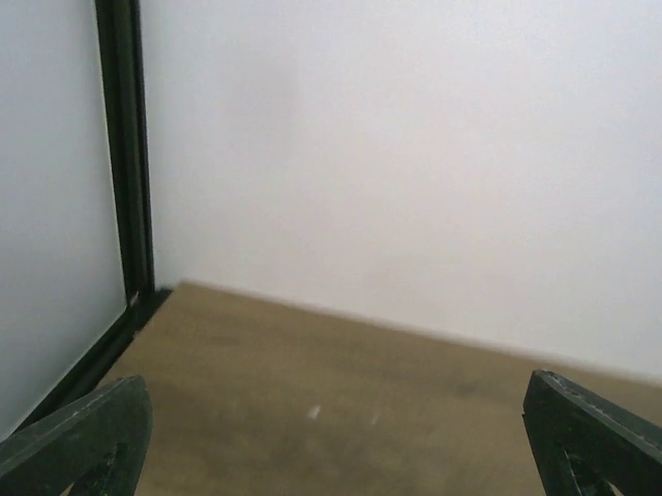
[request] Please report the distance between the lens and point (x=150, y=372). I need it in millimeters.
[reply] 410
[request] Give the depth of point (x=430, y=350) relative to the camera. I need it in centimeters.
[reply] 51.2
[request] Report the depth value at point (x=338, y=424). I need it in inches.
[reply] 15.6
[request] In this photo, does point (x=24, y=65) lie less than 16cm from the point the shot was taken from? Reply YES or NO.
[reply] NO
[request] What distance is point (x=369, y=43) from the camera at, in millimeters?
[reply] 379
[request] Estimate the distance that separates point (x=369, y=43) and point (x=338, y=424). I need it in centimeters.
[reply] 36.7
